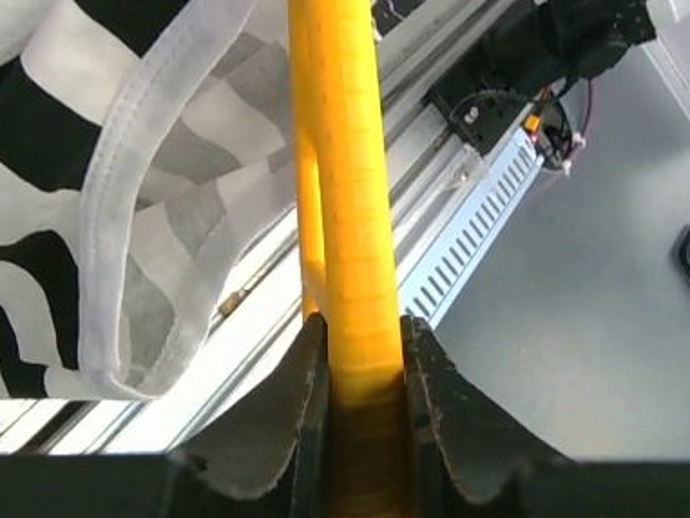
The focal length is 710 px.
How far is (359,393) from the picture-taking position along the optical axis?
0.113 metres

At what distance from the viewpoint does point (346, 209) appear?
0.358 ft

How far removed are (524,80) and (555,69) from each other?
30mm

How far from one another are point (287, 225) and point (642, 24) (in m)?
0.287

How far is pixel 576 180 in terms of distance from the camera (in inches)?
25.04

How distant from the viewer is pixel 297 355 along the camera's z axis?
0.112 meters

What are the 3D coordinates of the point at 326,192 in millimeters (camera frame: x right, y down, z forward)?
(-3, -10, 110)

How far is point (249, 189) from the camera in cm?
17.7

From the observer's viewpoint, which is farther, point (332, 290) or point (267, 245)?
point (267, 245)

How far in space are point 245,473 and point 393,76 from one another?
19.48 inches

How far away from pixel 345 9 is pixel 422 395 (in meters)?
0.060

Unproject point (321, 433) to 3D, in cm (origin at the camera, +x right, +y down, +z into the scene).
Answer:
(-0.3, 2.4, 9.8)

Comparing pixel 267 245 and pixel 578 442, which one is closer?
pixel 267 245

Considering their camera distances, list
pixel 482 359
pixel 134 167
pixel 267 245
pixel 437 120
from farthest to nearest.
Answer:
pixel 437 120 → pixel 482 359 → pixel 267 245 → pixel 134 167

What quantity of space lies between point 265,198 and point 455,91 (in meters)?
0.411

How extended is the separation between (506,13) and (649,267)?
0.279 metres

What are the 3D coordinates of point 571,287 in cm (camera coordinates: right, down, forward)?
(19.2, 2.4, 59.0)

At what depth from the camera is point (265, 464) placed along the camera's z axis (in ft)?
0.230

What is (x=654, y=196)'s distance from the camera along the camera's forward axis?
2.328 feet

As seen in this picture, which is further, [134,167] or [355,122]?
[134,167]

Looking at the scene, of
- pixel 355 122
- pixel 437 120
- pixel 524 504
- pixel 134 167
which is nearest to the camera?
pixel 524 504

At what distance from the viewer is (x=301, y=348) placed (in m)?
0.117

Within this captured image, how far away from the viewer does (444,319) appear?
49.8 centimetres
